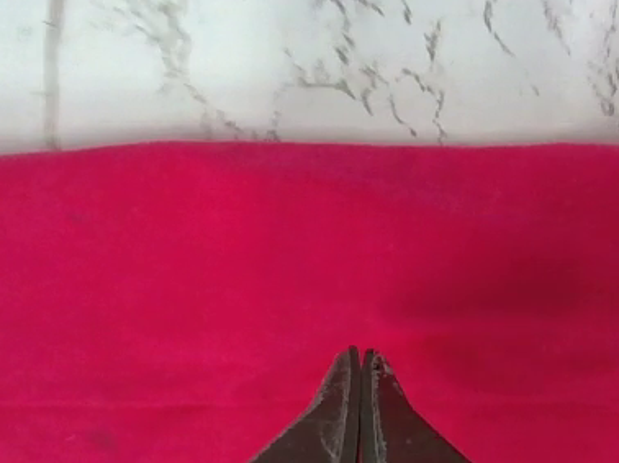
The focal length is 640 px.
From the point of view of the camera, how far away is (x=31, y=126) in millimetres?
213

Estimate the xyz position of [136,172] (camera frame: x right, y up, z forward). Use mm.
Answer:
(-49, 16, 190)

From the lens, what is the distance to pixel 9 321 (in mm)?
209

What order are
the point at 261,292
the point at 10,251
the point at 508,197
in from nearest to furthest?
1. the point at 508,197
2. the point at 261,292
3. the point at 10,251

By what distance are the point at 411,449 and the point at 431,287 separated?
0.086m

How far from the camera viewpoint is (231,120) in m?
0.194

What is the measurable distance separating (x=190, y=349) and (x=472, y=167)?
3.84 inches

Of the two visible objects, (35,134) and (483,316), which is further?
(35,134)

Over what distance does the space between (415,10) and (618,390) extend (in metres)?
0.116

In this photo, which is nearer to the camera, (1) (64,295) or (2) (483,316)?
(2) (483,316)

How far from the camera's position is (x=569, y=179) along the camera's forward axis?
0.158m

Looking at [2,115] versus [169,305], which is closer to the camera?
[169,305]

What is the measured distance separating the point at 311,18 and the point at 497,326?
100mm

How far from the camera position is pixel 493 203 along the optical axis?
0.536ft

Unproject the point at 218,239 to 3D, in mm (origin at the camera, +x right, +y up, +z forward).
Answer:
(-25, -3, 185)

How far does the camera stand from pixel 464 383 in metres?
0.173

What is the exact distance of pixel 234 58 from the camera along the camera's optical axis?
0.629 feet

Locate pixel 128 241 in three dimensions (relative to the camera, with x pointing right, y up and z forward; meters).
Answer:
(-0.053, -0.003, 0.193)

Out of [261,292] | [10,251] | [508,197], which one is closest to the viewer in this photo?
[508,197]

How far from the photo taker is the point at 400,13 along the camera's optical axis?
17.7 cm

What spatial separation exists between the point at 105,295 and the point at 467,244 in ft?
0.357

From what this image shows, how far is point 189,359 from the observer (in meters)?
0.194

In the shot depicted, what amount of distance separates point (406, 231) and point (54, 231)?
0.348 ft
